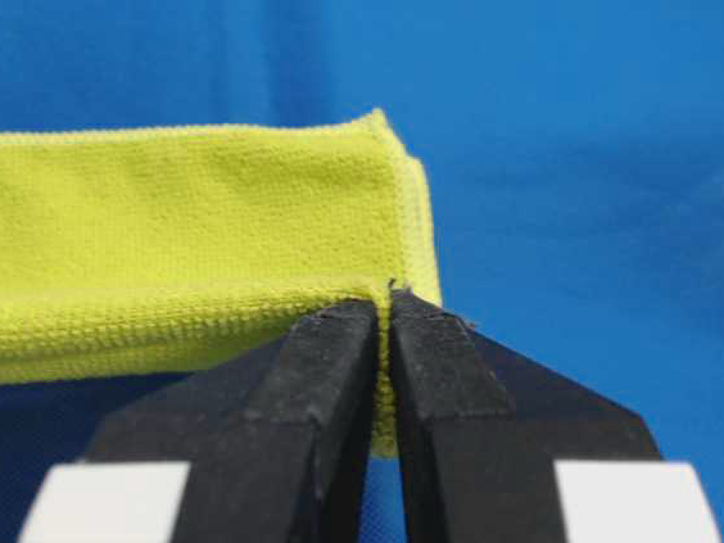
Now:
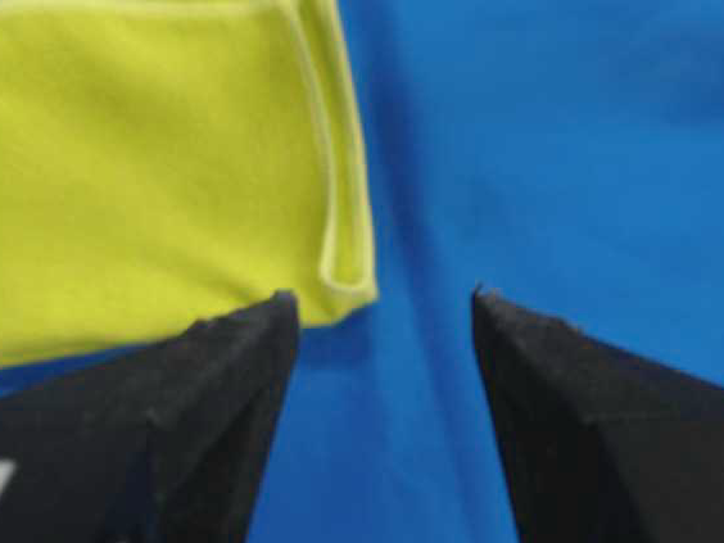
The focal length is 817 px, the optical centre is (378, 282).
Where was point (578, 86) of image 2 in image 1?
[574, 212]
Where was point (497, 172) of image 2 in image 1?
hidden
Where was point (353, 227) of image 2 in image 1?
hidden
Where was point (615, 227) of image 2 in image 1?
hidden
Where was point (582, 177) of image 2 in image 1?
[581, 360]
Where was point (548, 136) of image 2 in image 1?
[528, 292]
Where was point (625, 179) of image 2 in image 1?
[649, 362]
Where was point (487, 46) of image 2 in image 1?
[432, 146]
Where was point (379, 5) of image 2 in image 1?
[263, 78]
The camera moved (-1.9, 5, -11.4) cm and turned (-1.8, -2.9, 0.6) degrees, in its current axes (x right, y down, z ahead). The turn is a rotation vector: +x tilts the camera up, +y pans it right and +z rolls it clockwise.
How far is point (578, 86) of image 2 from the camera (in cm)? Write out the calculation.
In image 1: (574, 212)
Lens distortion: small
Corrected for the turn = (574, 212) rotated by (1.8, 2.9, -0.6) degrees = (618, 183)
Shift in y = 183 − 86 = 97 px
Pixels from centre = 183 − 282 = -99 px
Depth = (focal length × move down − pixels from centre × move ahead) / shift = (817 × 5 − (-99) × (-11.4)) / 97 = (4085 − 1128.6) / 97 = 2956.4 / 97 = 30.5 cm
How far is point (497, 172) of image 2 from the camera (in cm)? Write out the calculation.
In image 1: hidden, so can't triangulate
Estimated depth ≈ 29.9 cm
